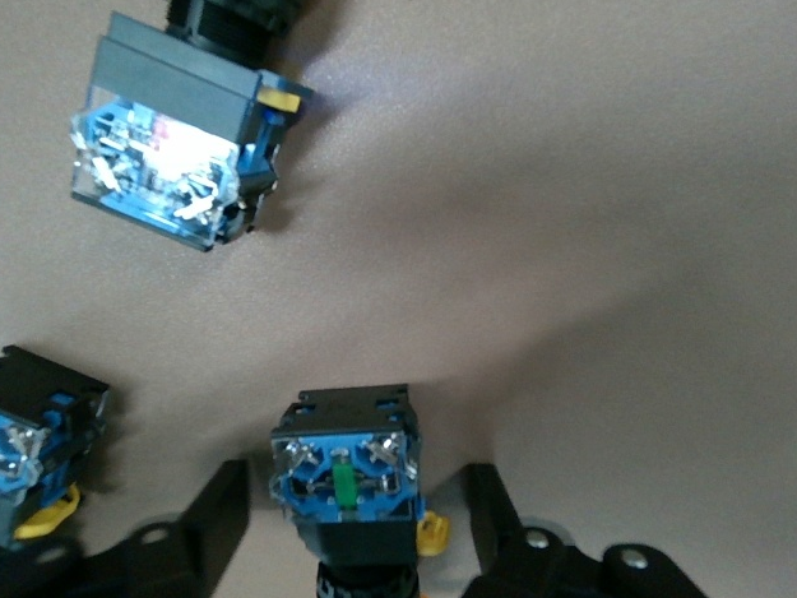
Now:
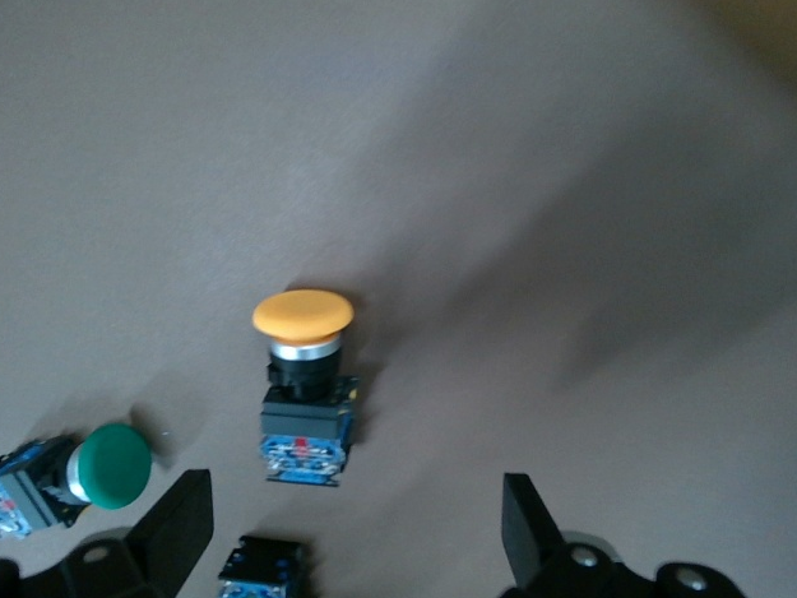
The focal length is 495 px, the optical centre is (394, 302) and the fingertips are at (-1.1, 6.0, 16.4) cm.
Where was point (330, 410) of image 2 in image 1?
[245, 76]
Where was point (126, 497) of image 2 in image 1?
out of view
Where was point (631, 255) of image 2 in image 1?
out of view
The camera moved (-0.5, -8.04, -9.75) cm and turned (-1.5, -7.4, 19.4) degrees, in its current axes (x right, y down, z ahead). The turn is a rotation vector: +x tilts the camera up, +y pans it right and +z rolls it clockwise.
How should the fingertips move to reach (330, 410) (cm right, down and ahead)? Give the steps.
Match in image 1: (245, 76)
Lens distortion: small
With the camera's turn undone = (245, 76) rotated by (1.5, 7.4, -19.4) degrees = (244, 120)
Parallax in y = 120 - 410 = -290 px
Pixels from centre = 120 - 302 = -182 px
Depth = (focal length * move down - pixels from centre * move ahead) / parallax = (495 * (-8.04) - (-182) * (-9.75)) / (-290) = (-3979.8 - 1774.5) / (-290) = -5754.3 / (-290) = 19.8 cm
Right of the camera = (x - centre x) * depth / focal length = (330 - 394) * 19.8 / 495 = -2.6 cm
Down from the camera = (y - centre y) * depth / focal length = (410 - 302) * 19.8 / 495 = 4.3 cm
Offset = (right, down, depth) - fingertips = (-2.6, 4.3, 19.8) - (-1.1, 6.0, 16.4) = (-1.5, -1.7, 3.4) cm
Would the fingertips close on that exact spot? no
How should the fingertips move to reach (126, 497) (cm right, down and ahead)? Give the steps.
Match in image 1: out of view, so can't triangulate
Estimated depth: about 22.5 cm
Right of the camera: about -12.3 cm
Down from the camera: about 9.0 cm
Offset = (right, down, depth) - fingertips = (-12.3, 9.0, 22.5) - (-1.1, 6.0, 16.4) = (-11.2, 3.0, 6.1) cm
Would the fingertips close on that exact spot? no
